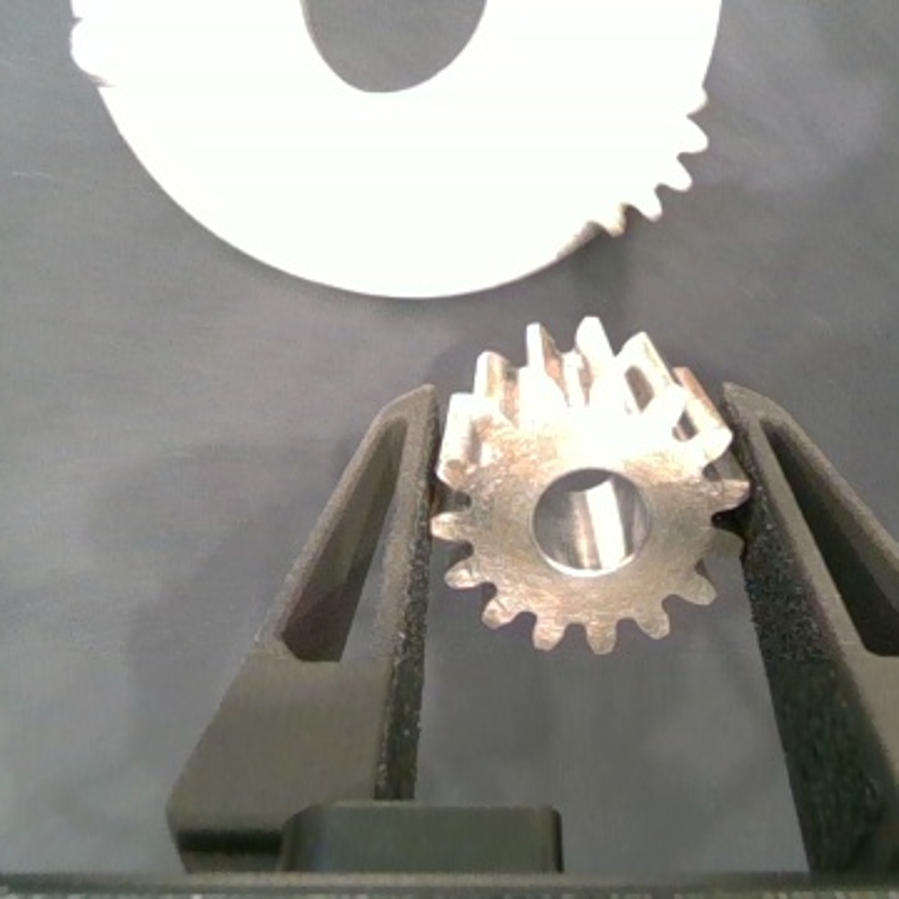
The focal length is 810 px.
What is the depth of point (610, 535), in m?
0.112
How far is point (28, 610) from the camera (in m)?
0.228
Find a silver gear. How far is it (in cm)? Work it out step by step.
Pixel: (570, 445)
Endpoints: (442, 441), (717, 533)
Span in the image = √((717 - 442)² + (533 - 441)²) = 290 px
Physical span ≈ 3.7 cm
Depth = focal length × physical span / span in the image = 810 × 3.7 / 290 = 10.3 cm
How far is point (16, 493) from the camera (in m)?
0.219
